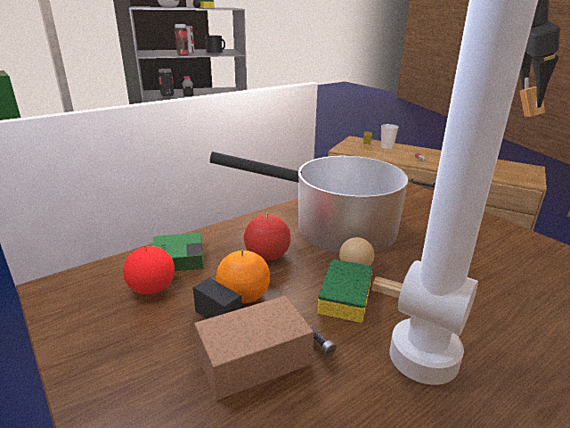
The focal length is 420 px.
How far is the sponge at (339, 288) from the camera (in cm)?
58.1
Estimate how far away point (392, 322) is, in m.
0.584
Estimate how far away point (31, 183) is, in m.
0.875
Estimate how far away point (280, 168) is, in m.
0.773
